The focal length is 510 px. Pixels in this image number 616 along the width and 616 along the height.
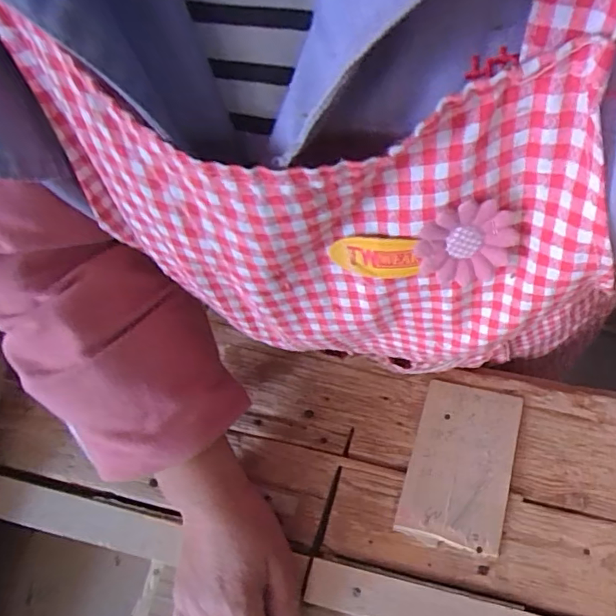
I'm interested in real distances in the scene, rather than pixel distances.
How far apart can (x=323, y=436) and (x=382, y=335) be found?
17.0 centimetres

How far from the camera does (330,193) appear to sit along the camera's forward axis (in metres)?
0.182

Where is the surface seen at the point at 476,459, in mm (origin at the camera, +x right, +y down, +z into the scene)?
(136, 122, 377)

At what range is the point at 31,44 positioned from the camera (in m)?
0.219

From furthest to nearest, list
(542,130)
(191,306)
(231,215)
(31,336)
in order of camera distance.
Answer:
(191,306), (31,336), (231,215), (542,130)

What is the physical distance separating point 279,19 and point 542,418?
0.337 m

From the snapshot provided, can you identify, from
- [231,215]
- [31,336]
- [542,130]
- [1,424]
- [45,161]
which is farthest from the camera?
[1,424]

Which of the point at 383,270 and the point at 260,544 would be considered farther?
the point at 260,544

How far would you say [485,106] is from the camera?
0.542 feet

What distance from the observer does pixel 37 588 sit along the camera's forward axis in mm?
447

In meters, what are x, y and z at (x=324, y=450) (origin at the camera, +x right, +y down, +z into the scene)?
(0.015, 0.119, 0.411)

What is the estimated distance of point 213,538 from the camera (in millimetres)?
347

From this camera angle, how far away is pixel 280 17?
19.7 centimetres

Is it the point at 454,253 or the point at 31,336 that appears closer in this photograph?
the point at 454,253

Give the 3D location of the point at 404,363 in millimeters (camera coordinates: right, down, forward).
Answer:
(77, 45, 386)

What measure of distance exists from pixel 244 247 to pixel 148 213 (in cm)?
6.3

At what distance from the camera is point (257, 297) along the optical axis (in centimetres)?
23.7

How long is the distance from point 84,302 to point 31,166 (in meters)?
0.083

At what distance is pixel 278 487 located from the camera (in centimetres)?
39.5

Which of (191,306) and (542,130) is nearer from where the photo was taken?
(542,130)

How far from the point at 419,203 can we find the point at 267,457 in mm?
290

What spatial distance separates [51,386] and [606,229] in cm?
31.3

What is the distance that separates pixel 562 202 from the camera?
176 millimetres
